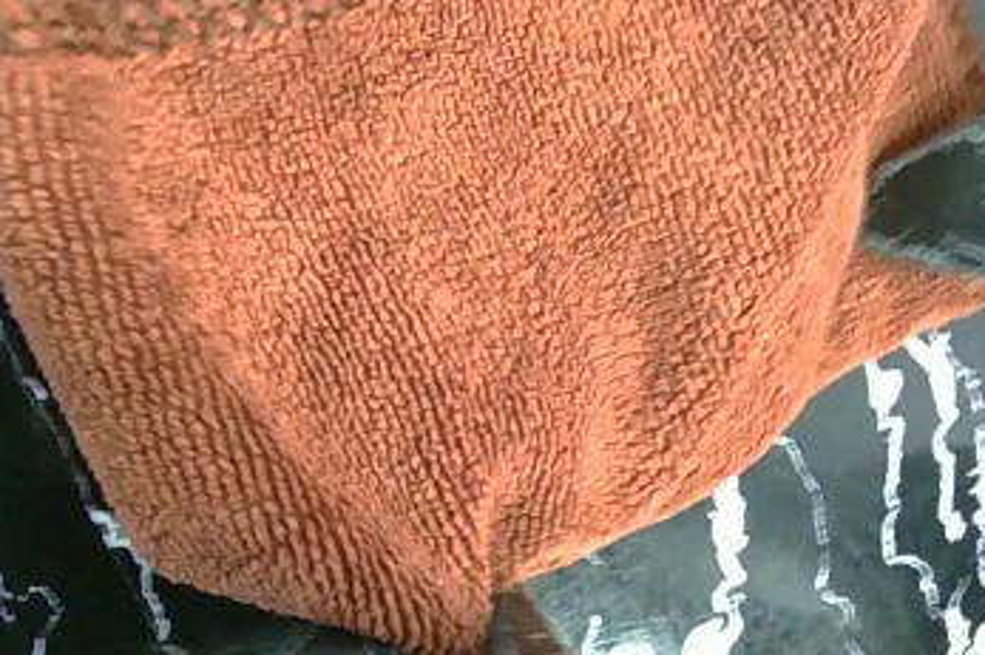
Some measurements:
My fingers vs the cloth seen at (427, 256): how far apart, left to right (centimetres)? 0.2 cm to the left.
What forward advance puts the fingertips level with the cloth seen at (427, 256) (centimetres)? 1.8 cm.
